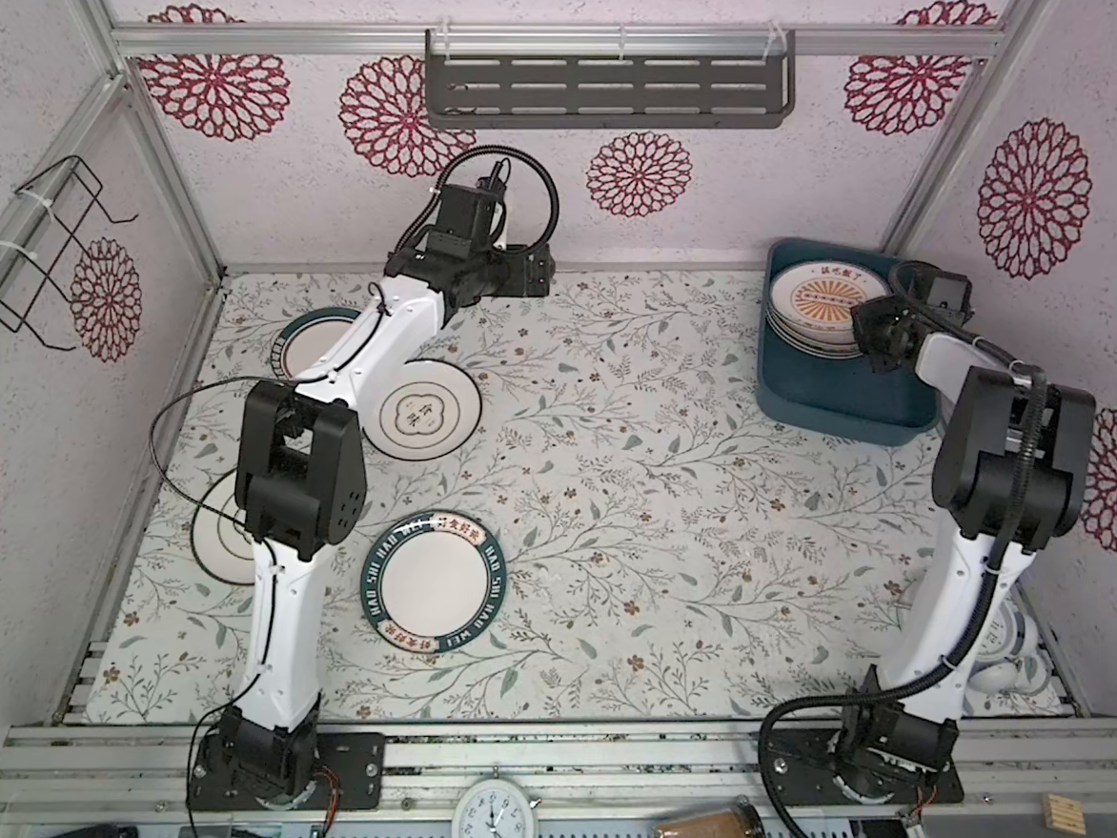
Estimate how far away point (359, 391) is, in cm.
58.7
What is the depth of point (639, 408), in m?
1.06
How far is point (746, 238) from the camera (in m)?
1.26
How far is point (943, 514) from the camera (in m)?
0.62
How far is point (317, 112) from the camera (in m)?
1.06
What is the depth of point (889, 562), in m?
0.91
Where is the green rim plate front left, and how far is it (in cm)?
(432, 602), 86.8 cm
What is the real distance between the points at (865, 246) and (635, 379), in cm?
50.9
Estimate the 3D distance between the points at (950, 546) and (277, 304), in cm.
100.2
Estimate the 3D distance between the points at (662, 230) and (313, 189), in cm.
60.1
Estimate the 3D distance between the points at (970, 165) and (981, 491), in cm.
69.4
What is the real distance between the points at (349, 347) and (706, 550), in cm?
56.0
